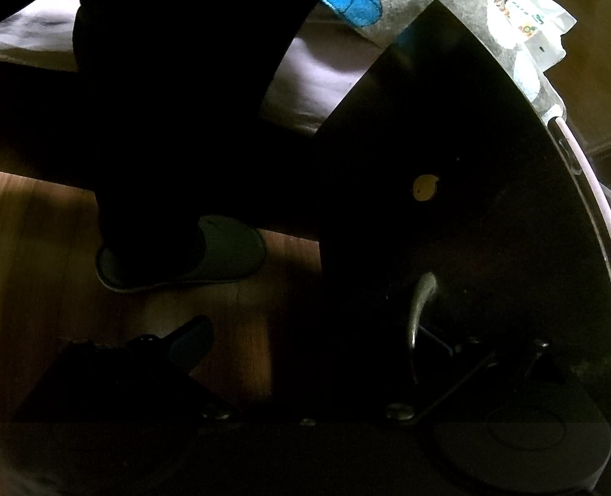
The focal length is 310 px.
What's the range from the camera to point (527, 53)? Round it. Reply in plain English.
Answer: Point (527, 53) appears at a camera distance of 29 centimetres.
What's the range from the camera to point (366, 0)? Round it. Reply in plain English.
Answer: Point (366, 0) appears at a camera distance of 23 centimetres.
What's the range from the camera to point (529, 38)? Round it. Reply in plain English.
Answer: Point (529, 38) appears at a camera distance of 30 centimetres.
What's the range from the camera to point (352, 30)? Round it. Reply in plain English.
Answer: Point (352, 30) appears at a camera distance of 26 centimetres.
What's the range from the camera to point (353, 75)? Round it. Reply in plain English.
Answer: Point (353, 75) appears at a camera distance of 30 centimetres.
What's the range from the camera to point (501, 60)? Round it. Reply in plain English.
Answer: Point (501, 60) appears at a camera distance of 28 centimetres.
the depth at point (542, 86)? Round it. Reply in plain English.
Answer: Measured from the camera, point (542, 86) is 32 centimetres away.
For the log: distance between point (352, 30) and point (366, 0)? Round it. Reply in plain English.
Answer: Taking depth into account, point (352, 30) and point (366, 0) are 4 centimetres apart.
